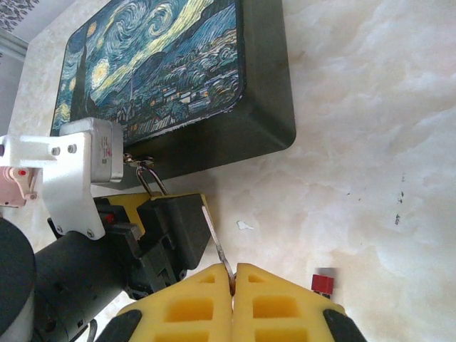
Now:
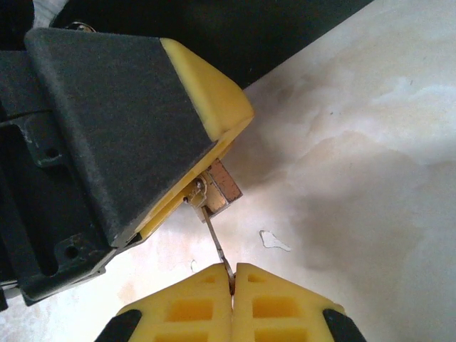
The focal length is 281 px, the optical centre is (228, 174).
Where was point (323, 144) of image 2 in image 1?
[267, 176]
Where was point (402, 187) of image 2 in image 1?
[300, 194]
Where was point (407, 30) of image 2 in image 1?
[301, 126]
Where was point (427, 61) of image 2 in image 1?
[308, 141]
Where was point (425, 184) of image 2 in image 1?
[308, 193]
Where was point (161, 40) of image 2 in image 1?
moved
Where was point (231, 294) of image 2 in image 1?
on the gripper
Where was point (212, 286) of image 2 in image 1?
on the gripper
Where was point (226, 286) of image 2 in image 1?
on the gripper
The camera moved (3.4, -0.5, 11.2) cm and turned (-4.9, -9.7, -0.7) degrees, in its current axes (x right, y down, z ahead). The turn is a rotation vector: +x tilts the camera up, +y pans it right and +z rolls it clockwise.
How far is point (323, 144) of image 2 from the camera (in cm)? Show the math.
In image 1: (267, 176)
Lens distortion: small
With the camera's turn undone = (267, 176) rotated by (4.9, 9.7, 0.7) degrees = (317, 152)
Shift in y = 152 - 144 = 8 px, too small to triangulate
Depth ≈ 11.3 cm
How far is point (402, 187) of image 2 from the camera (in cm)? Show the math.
In image 1: (300, 194)
Lens distortion: small
With the camera's turn undone = (300, 194) rotated by (4.9, 9.7, 0.7) degrees = (353, 172)
Shift in x = 353 - 402 = -49 px
Pixels from centre = 353 - 228 = 125 px
Depth = (focal length · move right - pixels from centre · move ahead) / shift = (281 · 3.4 - 125 · 11.2) / (-49) = (955.4 - 1400) / (-49) = -444.6 / (-49) = 9.1 cm
